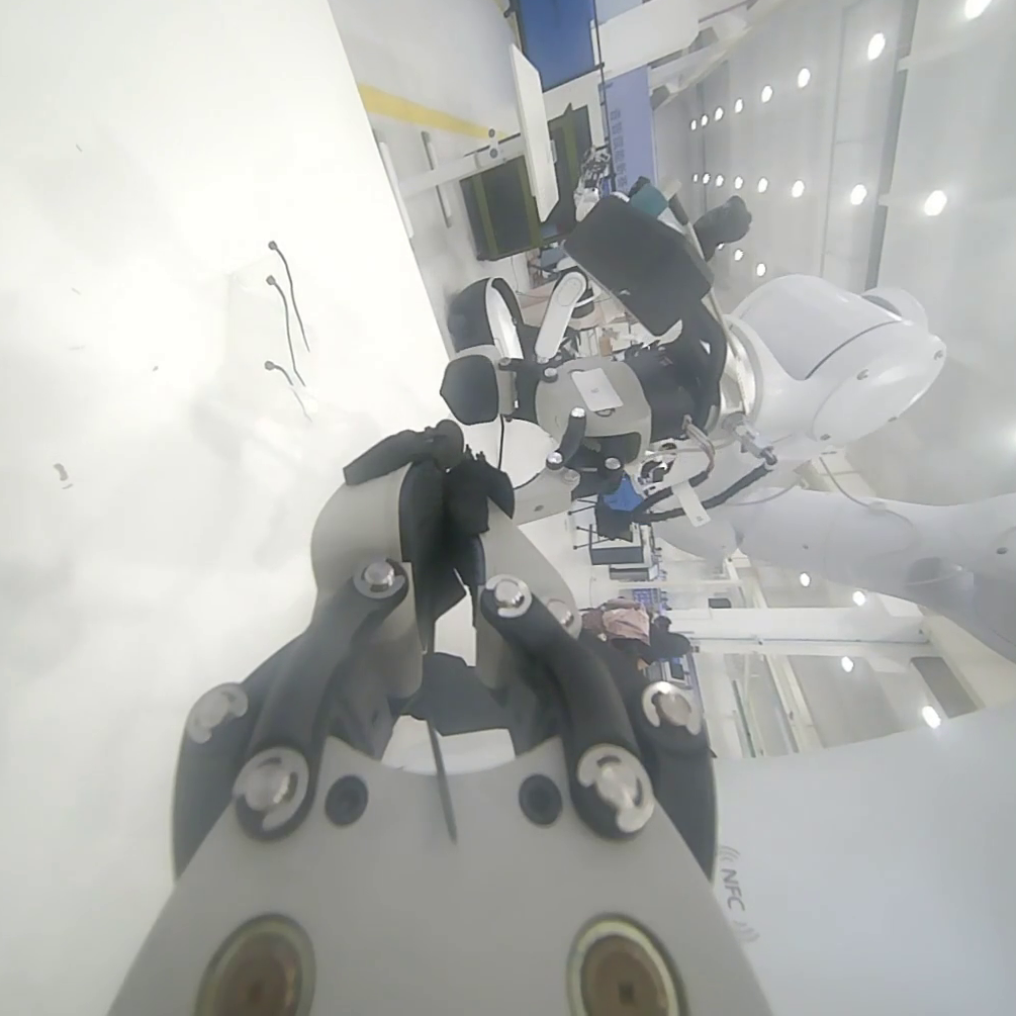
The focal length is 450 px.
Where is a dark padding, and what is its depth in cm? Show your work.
Pixel: (468, 387)
Edge pixels: (463, 356), (475, 424)
Size in the image = √((475 - 463)² + (424 - 356)²) = 69 px
True size ≈ 4.8 cm
Depth = focal length · true size / size in the image = 450 · 4.8 / 69 = 31.3 cm
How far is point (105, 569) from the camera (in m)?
0.219
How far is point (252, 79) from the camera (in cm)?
36.5
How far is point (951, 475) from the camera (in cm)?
383.9
